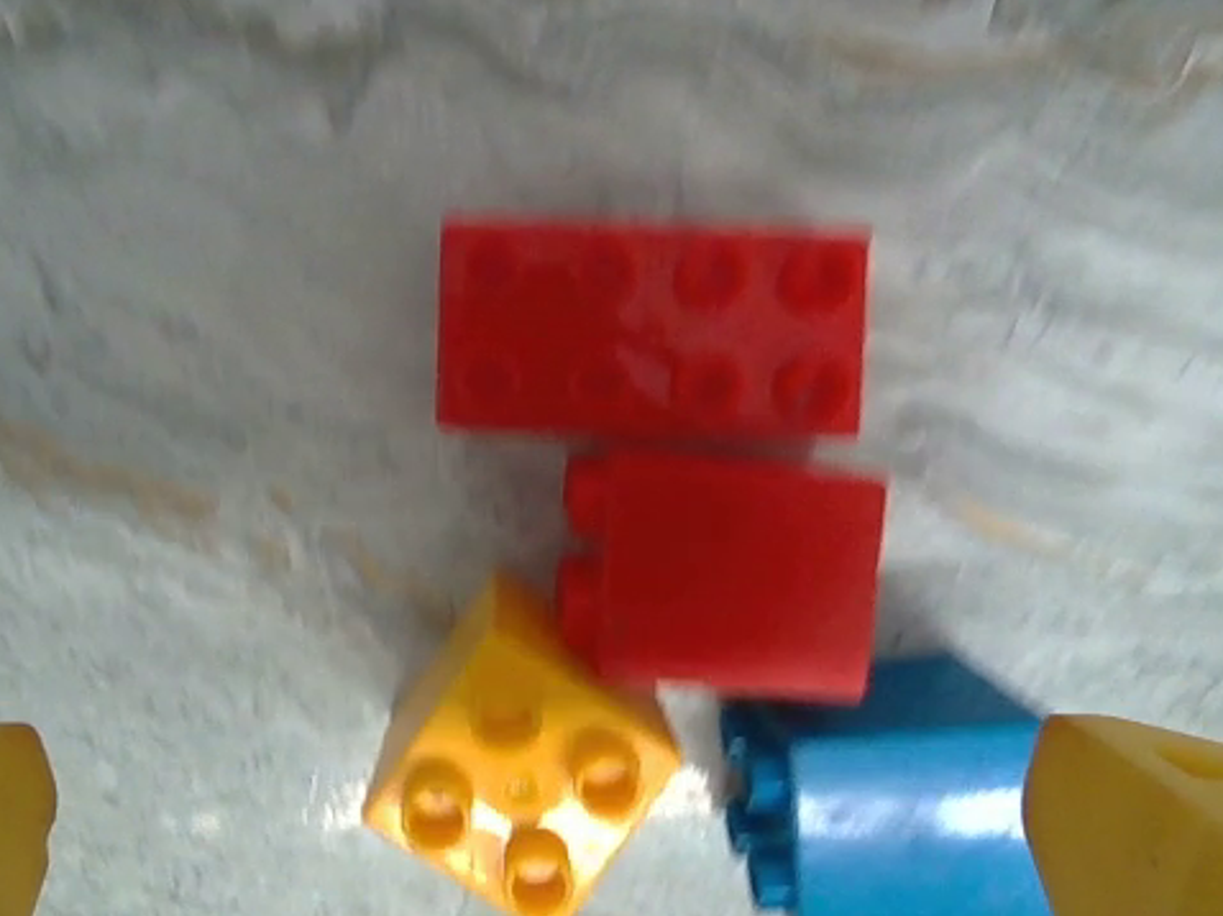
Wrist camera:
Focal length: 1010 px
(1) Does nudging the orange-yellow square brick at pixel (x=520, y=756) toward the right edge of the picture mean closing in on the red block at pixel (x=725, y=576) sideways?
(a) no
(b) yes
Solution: (b)
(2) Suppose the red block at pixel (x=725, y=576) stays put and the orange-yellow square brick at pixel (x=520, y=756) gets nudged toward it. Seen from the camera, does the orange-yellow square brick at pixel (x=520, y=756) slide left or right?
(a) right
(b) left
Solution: (a)
